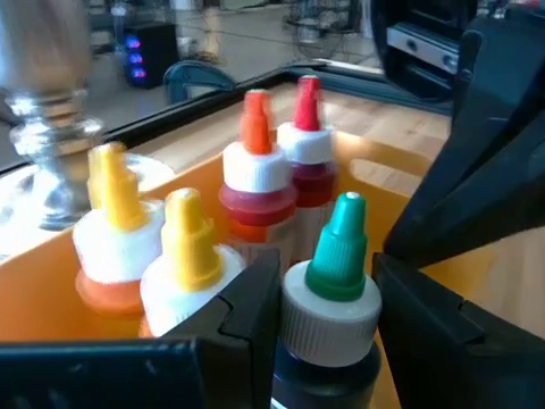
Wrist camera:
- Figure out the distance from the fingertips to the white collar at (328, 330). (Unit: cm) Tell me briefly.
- The white collar at (328, 330) sits 2.6 cm from the gripper's fingertips.
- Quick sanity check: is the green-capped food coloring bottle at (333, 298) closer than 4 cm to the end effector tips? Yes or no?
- Yes.
